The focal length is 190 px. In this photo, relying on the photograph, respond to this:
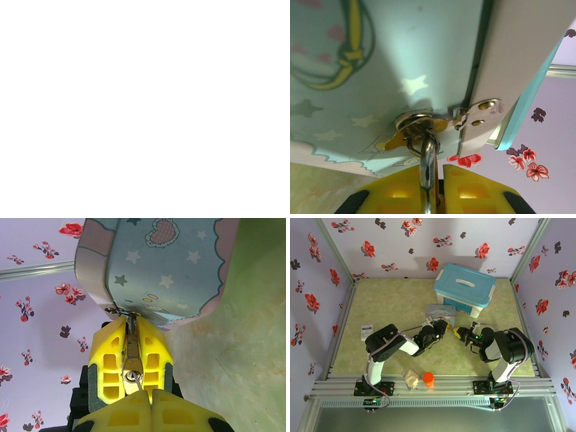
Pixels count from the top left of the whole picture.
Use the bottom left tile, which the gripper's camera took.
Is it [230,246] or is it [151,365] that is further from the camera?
[151,365]

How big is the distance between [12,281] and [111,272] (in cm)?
98.5

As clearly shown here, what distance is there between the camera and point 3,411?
78.1 cm

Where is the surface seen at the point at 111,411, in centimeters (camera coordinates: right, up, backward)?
(-1.2, -3.3, -7.0)

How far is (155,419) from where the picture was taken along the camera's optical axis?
0.063 meters

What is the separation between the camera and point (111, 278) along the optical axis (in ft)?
0.302

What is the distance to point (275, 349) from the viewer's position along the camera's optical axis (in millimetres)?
124

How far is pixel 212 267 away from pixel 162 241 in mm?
26

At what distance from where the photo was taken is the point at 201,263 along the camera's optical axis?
84mm

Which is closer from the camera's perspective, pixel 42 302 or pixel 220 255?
pixel 220 255

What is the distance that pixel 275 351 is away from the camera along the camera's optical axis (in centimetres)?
12.4

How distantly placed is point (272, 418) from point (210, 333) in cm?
11.1

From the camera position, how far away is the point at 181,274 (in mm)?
86

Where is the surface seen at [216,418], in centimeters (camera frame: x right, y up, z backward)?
(2.5, -3.2, -6.2)

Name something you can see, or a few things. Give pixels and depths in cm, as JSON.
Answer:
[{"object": "thin grey key", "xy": [138, 386], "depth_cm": 10.8}, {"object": "brass padlock", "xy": [132, 364], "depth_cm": 10.6}, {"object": "pale blue cartoon tin", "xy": [174, 269], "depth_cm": 8.5}]

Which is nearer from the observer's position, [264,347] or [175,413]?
[175,413]

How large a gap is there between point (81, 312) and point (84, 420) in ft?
2.741

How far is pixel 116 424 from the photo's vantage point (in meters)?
0.073
